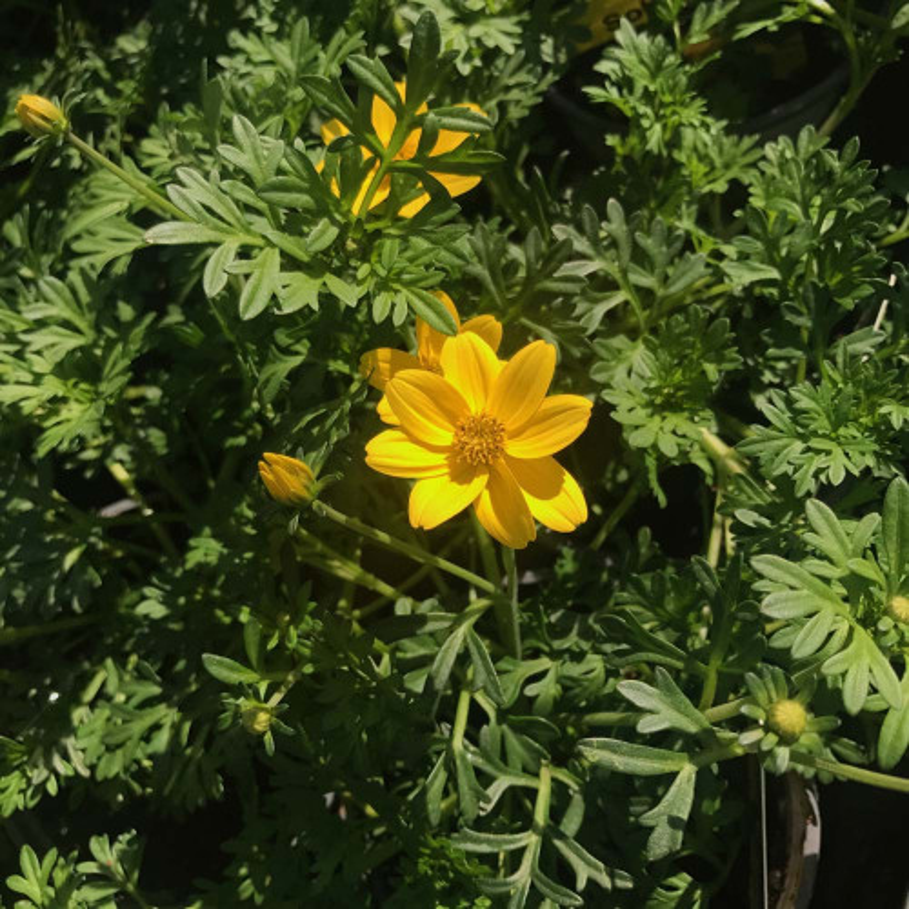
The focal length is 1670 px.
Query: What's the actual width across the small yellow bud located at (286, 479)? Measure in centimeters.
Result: 0.8 centimeters
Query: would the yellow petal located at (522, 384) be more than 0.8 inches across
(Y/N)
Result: N
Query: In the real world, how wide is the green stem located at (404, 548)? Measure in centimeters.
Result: 0.2 centimeters
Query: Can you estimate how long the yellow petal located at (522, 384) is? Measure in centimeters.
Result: 1.6 centimeters
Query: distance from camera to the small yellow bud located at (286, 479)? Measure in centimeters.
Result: 29.7 centimeters
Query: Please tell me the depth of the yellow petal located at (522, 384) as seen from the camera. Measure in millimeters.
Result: 302 millimeters
